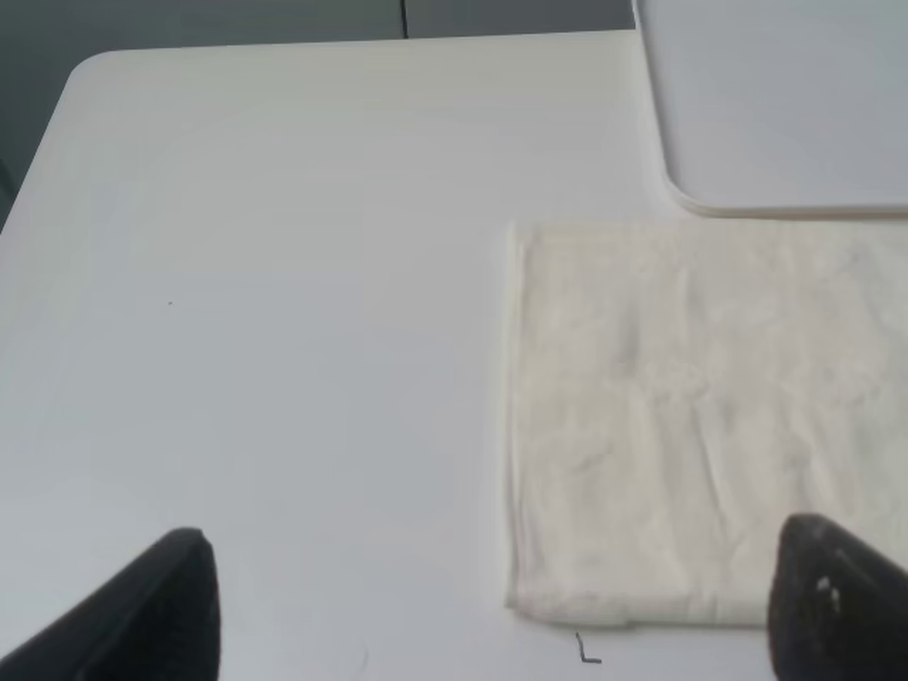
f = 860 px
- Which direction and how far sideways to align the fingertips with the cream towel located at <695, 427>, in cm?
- right: 10.8 centimetres
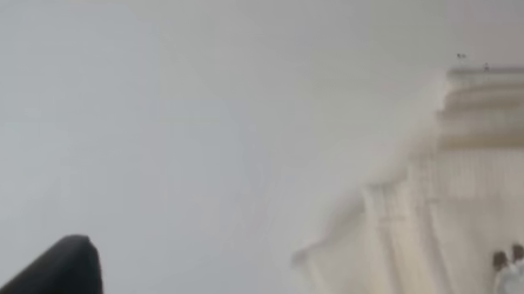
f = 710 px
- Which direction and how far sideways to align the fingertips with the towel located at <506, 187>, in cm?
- right: 5.9 centimetres
